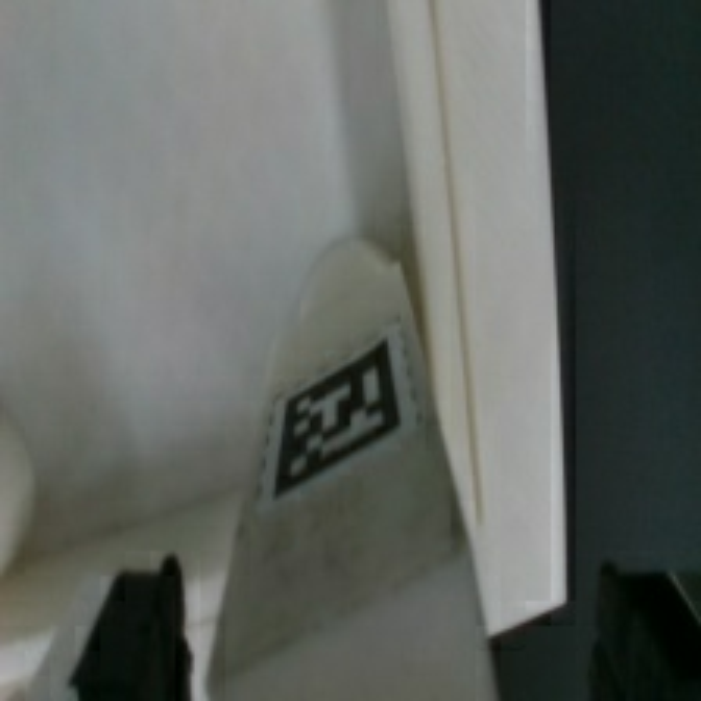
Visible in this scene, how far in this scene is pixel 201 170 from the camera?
130mm

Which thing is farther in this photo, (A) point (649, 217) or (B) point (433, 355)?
(A) point (649, 217)

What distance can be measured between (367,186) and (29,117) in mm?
87

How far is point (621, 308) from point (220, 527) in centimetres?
11.9

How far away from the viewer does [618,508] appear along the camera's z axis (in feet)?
0.509

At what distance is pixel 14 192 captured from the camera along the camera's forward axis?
0.427ft

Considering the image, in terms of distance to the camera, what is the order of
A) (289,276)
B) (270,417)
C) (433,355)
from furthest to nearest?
(289,276) > (433,355) > (270,417)

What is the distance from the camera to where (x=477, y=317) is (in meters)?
0.114

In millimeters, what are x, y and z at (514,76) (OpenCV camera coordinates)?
(33, -32, 104)

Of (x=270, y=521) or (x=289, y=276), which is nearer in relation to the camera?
(x=270, y=521)

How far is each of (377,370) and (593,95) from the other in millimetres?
84

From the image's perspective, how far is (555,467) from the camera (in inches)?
4.81

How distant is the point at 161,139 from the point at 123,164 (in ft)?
0.035

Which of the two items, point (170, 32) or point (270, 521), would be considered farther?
point (170, 32)

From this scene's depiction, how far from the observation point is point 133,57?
0.409 ft

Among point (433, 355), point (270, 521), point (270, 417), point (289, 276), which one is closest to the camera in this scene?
point (270, 521)

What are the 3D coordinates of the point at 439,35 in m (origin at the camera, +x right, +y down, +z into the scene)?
(0.017, -0.036, 0.102)

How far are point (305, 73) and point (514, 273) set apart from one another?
2.33 inches

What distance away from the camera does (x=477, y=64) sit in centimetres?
10.3

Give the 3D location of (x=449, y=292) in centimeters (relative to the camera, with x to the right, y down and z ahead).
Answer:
(2.1, -0.7, 11.2)

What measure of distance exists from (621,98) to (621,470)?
0.208ft

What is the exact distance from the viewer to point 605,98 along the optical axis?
13.1 cm

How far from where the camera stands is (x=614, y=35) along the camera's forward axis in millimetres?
128
